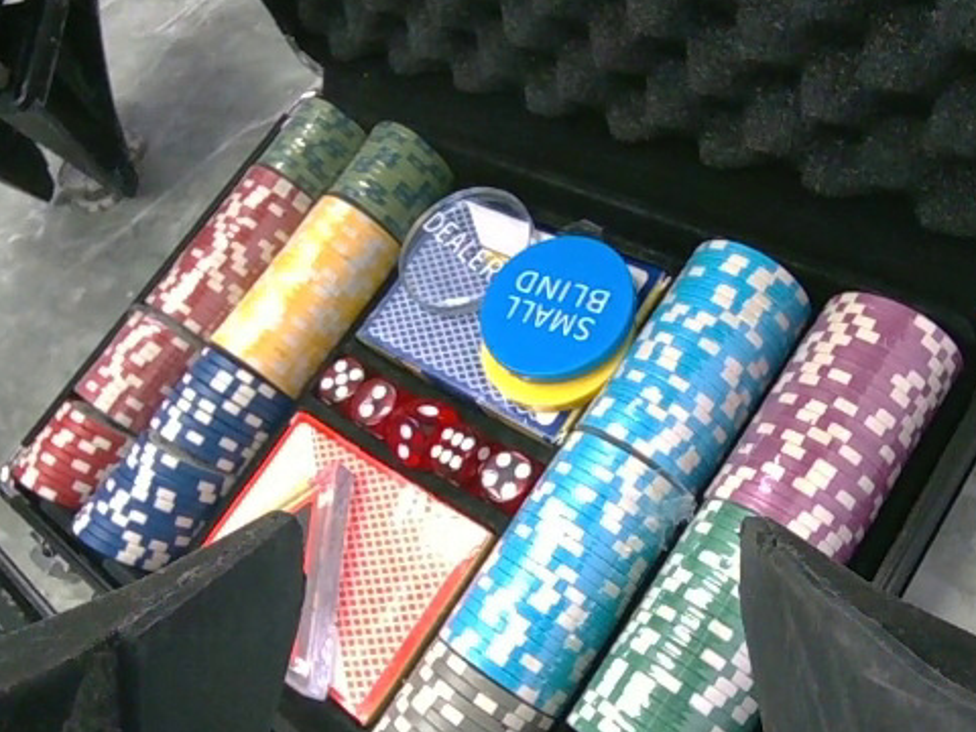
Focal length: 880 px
How far do the fingertips need to slide left or right to match up with the blue disc seen at <562, 293>? Roughly is fine.
0.01 m to the right.

left or right of the jaws: the dice seen at <346, 375>
Left.

The dice seen at <346, 375>: how far in front of the fingers, along the direction the hand points? Roughly is fine.
0.13 m.

Along the approach axis only, how far from the fingertips to the blue disc seen at <562, 293>? Roughly is fine.
0.12 m.

